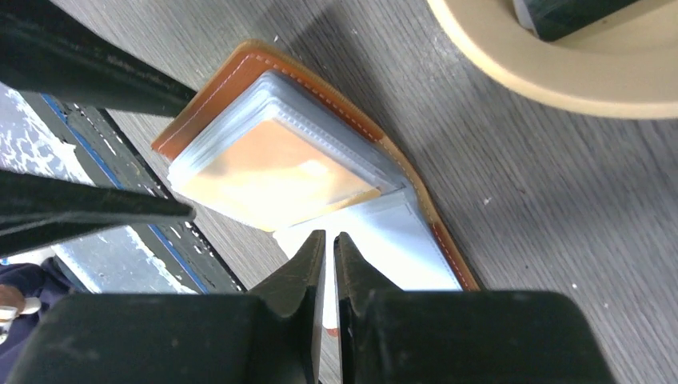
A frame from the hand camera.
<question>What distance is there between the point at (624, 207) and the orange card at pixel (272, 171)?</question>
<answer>That's roughly 0.115 m.</answer>
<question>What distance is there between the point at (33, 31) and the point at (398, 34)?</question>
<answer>That's roughly 0.105 m.</answer>
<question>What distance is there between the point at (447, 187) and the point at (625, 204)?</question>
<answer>That's roughly 0.054 m.</answer>
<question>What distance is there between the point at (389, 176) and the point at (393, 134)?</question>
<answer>That's roughly 0.018 m.</answer>
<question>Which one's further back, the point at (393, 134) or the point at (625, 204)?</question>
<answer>the point at (393, 134)</answer>
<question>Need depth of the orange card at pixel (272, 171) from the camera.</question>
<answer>Depth: 0.129 m.</answer>
